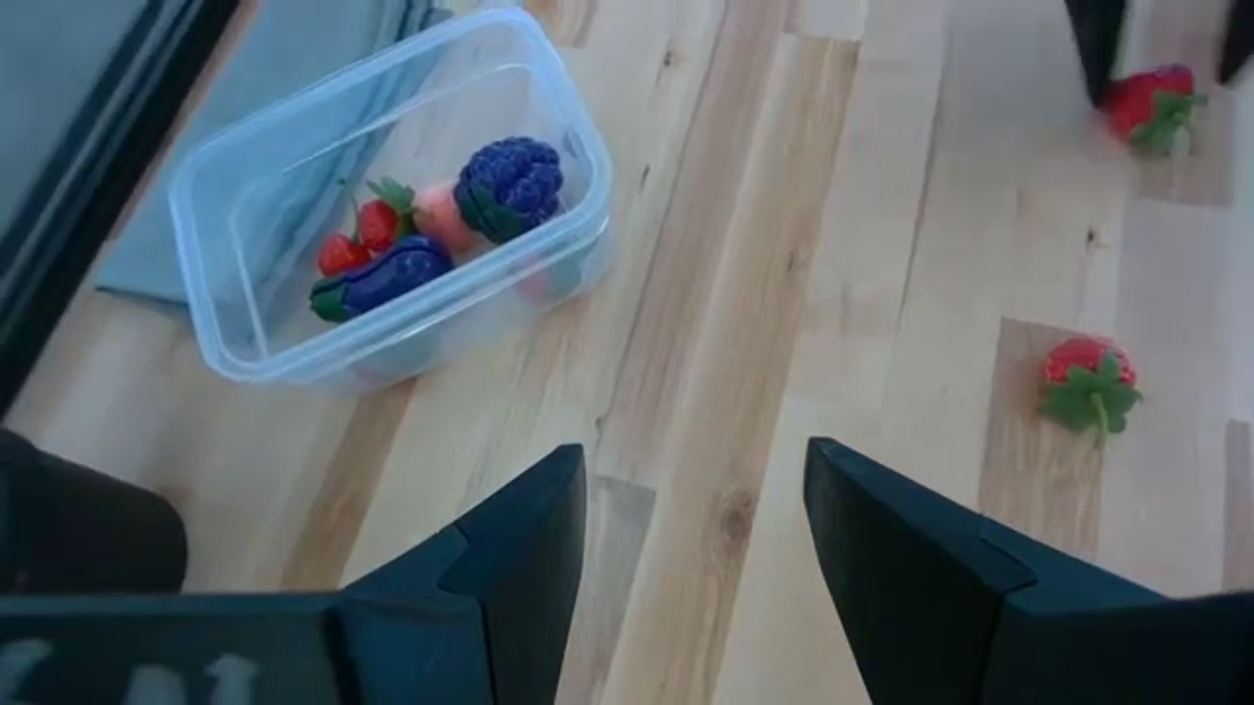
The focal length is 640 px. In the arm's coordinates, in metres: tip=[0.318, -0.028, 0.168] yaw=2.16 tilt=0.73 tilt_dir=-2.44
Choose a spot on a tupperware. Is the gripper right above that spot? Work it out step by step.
Tupperware: at (234, 335)
Spot straight below the gripper: (699, 553)
Gap right in the picture ≈ -0.182 m
Gap up in the picture ≈ 0.078 m
Picture right, in the arm's axes = (cos(yaw), sin(yaw)) = (cos(2.16), sin(2.16)) = (-0.556, 0.831)
Picture up, in the arm's axes = (-sin(yaw), cos(yaw)) = (-0.831, -0.556)
Move = gap right × picture right + gap up × picture up = -0.182 × (-0.556, 0.831) + 0.078 × (-0.831, -0.556) = (0.036, -0.195) m
Target = tip + move = (0.318, -0.028) + (0.036, -0.195) = (0.354, -0.223) m
Length of the move = √(0.036² + (-0.195)²) = 0.198 m
Lined up (within 0.02 m)? 0.198 ≥ 0.02, so no
